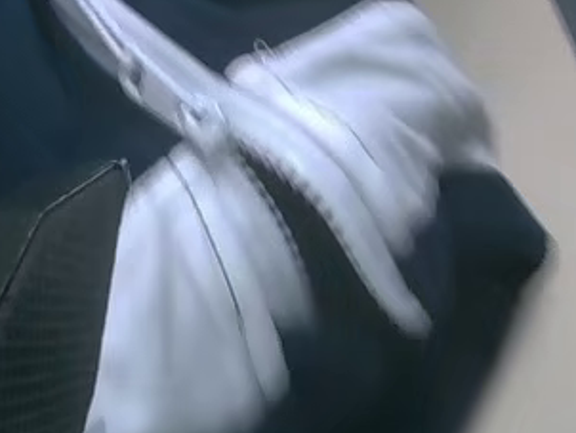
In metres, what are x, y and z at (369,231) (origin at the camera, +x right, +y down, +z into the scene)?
(0.017, 0.003, 0.156)

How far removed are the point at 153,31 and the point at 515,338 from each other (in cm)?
12.2

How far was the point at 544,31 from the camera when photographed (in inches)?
10.10

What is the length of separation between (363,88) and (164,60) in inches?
1.90

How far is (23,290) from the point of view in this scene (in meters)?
0.07

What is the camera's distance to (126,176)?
100 mm

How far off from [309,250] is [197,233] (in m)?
0.02

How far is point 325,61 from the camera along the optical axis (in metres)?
0.18

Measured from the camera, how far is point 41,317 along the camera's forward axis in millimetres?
73

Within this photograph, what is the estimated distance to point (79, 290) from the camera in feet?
0.28

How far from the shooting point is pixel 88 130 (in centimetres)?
18.9

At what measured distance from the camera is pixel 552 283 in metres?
0.21

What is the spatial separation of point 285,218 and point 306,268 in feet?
0.04

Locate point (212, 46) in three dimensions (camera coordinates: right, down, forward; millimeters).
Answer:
(-19, -42, 185)

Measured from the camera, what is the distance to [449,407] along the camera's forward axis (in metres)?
0.19

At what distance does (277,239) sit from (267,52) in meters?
0.05

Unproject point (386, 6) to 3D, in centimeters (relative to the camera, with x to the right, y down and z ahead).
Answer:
(2.6, -5.5, 19.4)

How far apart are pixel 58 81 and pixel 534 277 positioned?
13.8 centimetres
